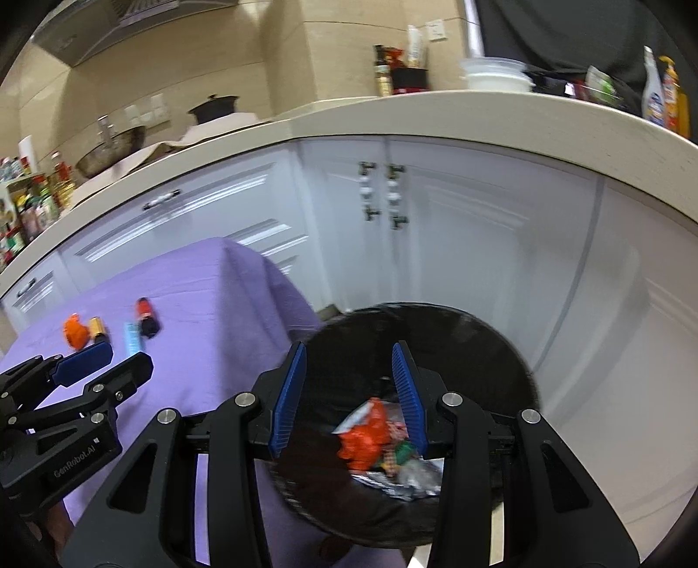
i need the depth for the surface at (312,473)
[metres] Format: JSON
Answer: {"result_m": 0.223}
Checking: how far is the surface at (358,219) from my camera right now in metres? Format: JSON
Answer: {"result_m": 0.609}
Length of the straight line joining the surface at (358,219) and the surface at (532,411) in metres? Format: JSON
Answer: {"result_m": 0.576}
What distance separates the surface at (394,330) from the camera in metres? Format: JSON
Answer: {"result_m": 0.344}
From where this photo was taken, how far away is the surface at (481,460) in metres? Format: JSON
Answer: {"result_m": 0.051}
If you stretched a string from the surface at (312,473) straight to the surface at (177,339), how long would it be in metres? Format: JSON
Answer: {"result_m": 0.191}
